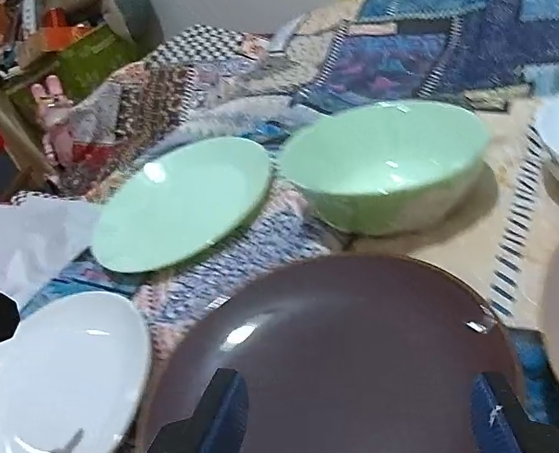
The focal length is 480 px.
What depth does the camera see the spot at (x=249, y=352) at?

Approximately 26.5 centimetres.

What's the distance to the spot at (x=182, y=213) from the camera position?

Close to 44.1 centimetres.

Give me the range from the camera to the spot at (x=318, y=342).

Its depth is about 25.4 centimetres.

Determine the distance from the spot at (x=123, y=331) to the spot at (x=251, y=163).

roughly 19.8 centimetres

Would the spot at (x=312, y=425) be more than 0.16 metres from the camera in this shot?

yes

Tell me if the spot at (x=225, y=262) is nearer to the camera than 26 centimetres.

no

